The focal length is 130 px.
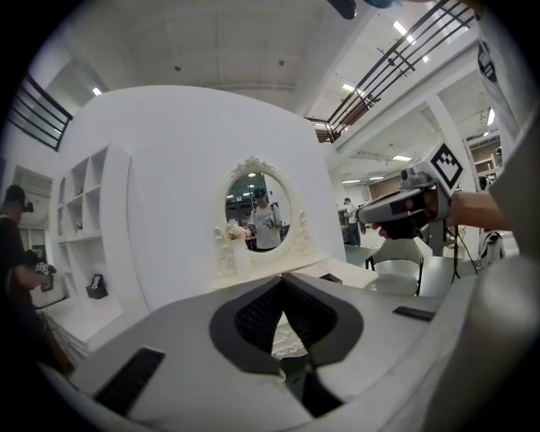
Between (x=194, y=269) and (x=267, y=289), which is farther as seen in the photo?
(x=194, y=269)

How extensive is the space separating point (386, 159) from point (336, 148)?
7.062 feet

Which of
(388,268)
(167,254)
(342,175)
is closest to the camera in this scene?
(167,254)

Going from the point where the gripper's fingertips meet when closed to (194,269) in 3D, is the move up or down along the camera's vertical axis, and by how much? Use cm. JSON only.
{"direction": "down", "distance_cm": 32.6}

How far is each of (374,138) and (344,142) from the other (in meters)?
0.69

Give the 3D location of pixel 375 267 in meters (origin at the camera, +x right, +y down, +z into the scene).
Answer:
(0.952, 0.538, 1.003)

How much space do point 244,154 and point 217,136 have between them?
270mm

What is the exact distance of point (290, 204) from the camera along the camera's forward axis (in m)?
0.91

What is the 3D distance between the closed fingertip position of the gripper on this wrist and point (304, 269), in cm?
66.9

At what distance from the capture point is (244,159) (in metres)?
0.86

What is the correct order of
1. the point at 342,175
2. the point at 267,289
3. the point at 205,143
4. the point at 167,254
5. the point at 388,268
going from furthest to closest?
the point at 342,175 → the point at 388,268 → the point at 205,143 → the point at 167,254 → the point at 267,289

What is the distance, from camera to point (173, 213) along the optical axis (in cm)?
72.3

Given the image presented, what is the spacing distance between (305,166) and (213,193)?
72.3 centimetres

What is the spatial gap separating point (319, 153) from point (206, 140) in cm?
93.9

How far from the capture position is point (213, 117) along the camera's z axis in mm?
838

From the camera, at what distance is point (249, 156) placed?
86.8 cm

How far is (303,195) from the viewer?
0.94 meters

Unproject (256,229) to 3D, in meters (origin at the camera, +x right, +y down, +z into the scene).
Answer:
(-0.141, 0.115, 0.883)

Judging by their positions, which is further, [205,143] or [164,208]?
[205,143]

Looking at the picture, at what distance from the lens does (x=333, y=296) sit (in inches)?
2.60

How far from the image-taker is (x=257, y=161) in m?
0.83

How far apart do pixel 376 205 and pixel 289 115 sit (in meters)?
1.24

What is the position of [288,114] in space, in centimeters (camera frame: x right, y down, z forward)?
(10.4, -92.1, 101.6)

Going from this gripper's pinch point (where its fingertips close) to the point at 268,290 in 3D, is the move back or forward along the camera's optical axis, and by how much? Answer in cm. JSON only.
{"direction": "back", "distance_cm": 2.3}

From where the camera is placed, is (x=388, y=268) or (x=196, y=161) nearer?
(x=196, y=161)

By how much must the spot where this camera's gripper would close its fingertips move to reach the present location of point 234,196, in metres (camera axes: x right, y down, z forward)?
(-0.298, -0.168, 0.741)

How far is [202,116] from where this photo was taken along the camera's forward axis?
2.688 feet
